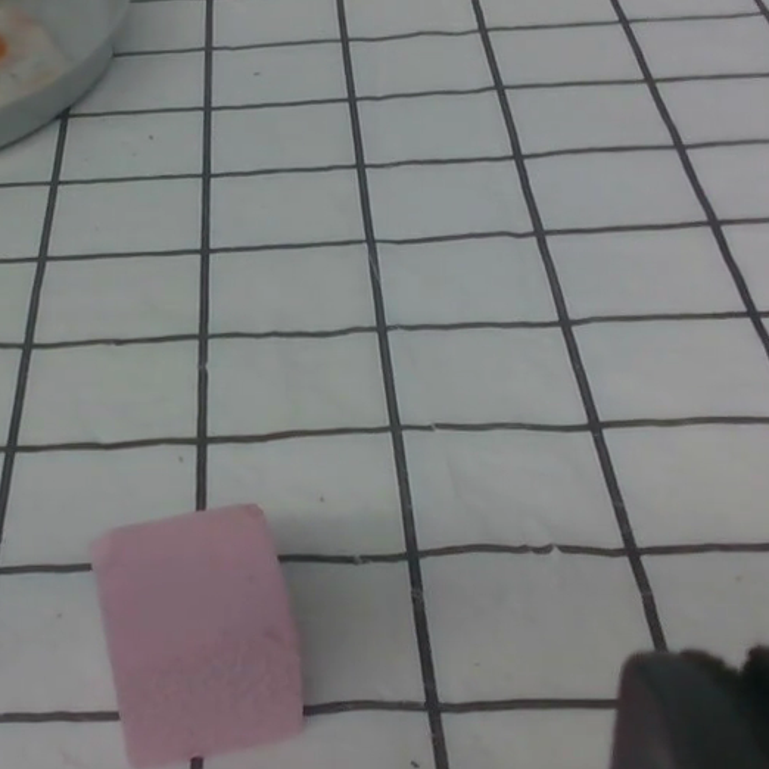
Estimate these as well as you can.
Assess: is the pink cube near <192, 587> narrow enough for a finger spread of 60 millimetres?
yes

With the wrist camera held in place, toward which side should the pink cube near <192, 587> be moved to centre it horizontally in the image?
right

